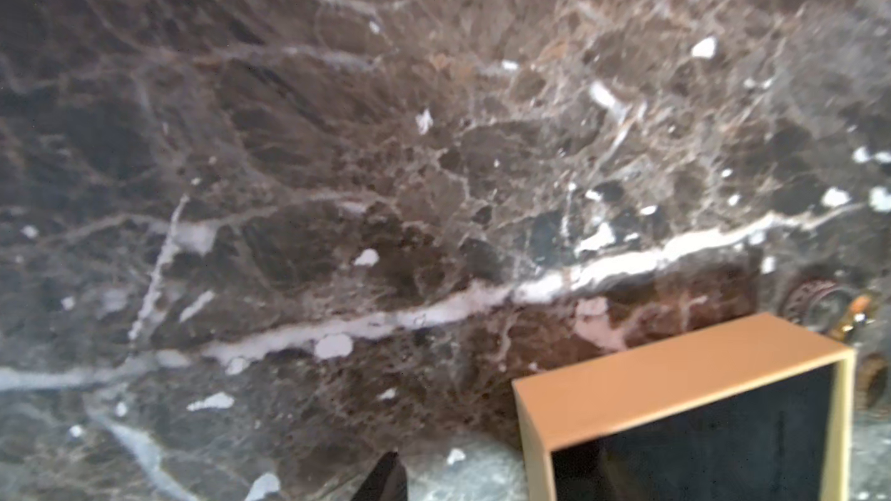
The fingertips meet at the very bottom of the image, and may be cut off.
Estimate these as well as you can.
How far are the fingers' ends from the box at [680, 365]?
~4.9 cm
